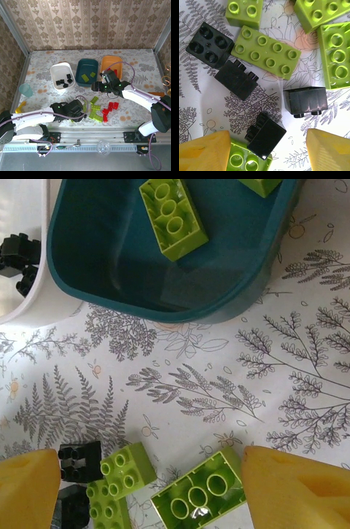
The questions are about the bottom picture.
Is the green brick at (173,215) on the gripper's right or left side?

right

What's the left-right separation from the fingertips to the dark teal tray at (79,259), in metres?

left 0.055m

Estimate how much forward motion is left before the fingertips draw level with the dark teal tray at (79,259). Use metres.

0.173m

How much up-down offset separates the green brick at (173,215) from the TCP's approach line in the tool frame, in metres?

up 0.076m

What's the distance from my viewpoint to the green brick at (173,215), in metres?

0.207m

